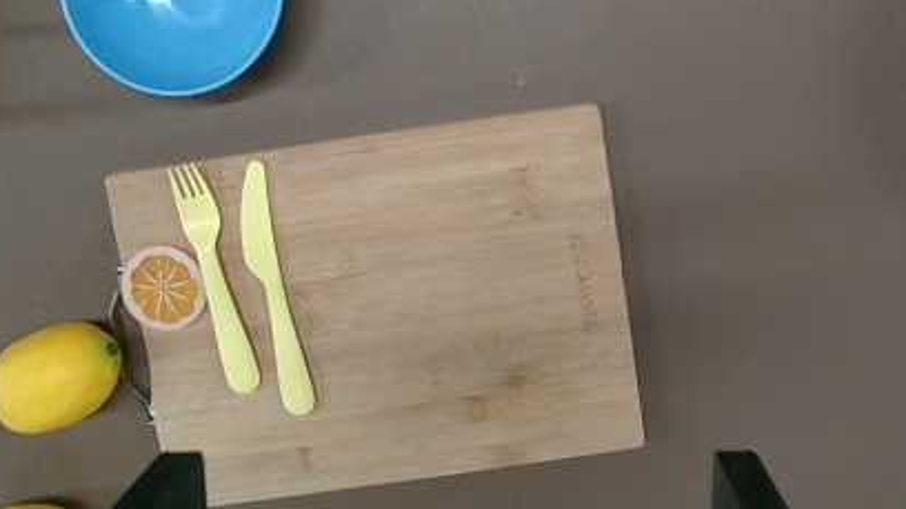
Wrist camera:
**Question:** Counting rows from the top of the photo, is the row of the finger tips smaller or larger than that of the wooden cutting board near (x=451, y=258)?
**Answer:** Larger.

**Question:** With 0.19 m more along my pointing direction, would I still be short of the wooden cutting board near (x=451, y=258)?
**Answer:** Yes.

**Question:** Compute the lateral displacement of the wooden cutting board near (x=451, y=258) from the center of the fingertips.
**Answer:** 3.2 cm left.

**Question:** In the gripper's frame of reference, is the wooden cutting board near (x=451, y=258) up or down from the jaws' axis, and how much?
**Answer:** 4.8 cm down.

